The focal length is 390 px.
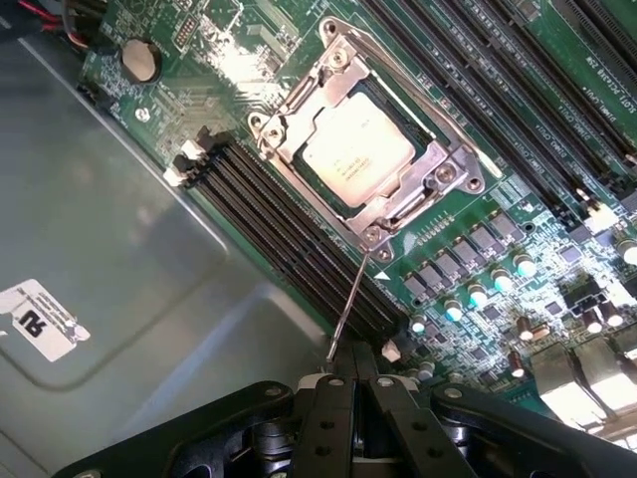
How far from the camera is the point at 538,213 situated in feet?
0.567

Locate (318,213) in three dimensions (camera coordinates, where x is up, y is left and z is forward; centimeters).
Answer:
(1.6, 0.0, 20.7)

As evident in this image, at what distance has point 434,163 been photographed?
171 millimetres

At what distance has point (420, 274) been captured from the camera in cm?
19.6

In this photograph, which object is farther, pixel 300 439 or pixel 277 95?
pixel 277 95

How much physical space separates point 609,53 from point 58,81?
261 mm

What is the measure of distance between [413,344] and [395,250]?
55 mm

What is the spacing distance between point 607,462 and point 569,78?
0.137 metres

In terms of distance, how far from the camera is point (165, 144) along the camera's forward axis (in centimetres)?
22.0

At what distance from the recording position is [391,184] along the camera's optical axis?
18.1cm

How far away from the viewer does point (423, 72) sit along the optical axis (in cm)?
16.4

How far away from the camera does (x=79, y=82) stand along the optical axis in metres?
0.217

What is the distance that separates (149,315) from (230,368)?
44 mm

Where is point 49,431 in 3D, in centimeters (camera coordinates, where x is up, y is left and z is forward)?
(-5.8, 8.2, 11.9)

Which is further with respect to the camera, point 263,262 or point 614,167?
point 263,262

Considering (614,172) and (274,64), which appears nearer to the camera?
(614,172)

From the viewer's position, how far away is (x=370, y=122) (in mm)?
173

